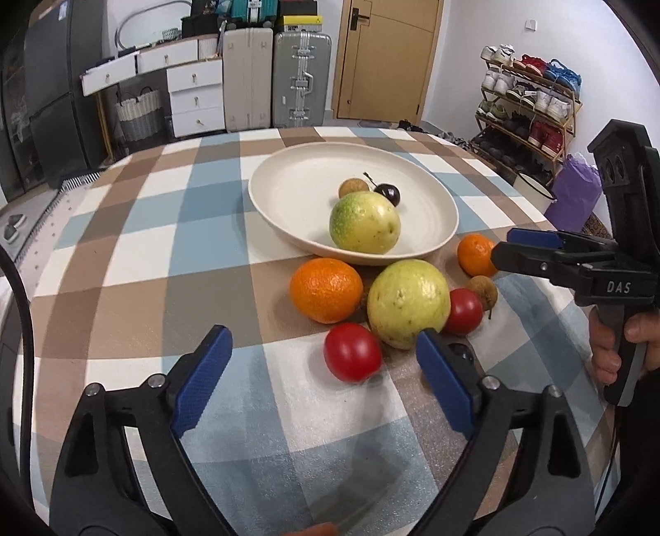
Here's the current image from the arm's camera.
To move the red tomato located at (x=351, y=352) onto the spot where the orange located at (x=326, y=287) is, which way and how far in camera left/right, up/down and forward/back? Use cm.
=> left 1.2 centimetres, then up 2.9 centimetres, then forward 1.7 centimetres
Is the orange located at (x=326, y=287) narrow enough for the fingers, given they open to 2 centimetres? Write 1 for yes and 0 for no.
=> 0
